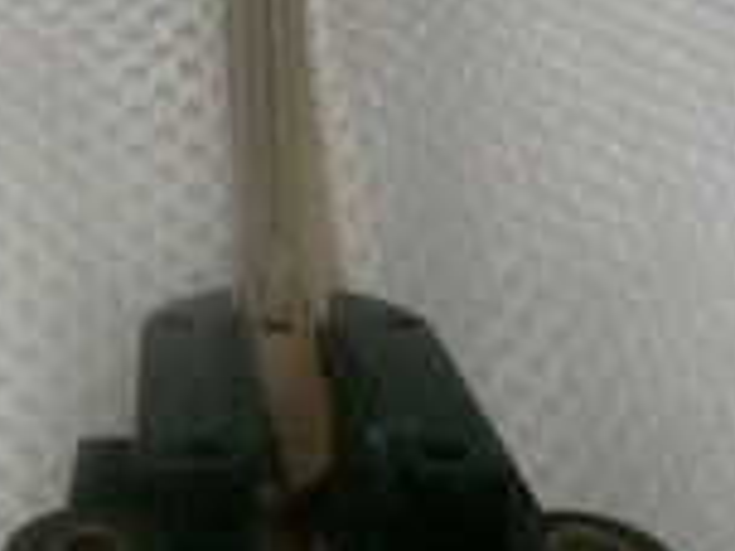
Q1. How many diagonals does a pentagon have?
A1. A pentagon has five diagonals.

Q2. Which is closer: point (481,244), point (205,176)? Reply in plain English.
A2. Point (205,176) is closer to the camera.

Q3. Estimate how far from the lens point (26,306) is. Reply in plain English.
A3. Roughly 11.6 cm from the viewpoint.

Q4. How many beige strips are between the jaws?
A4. There is one beige strip between the jaws.

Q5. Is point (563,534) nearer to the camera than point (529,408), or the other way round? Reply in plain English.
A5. It looks like point (563,534) is nearer.

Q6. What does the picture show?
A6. A dark gripper holds a long beige strip, which looks like a zipper, above a pale surface that looks like bubble wrap.

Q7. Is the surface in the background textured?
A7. Yes, it's bumpy.

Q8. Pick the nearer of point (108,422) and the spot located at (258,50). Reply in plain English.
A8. Point (108,422), I think.

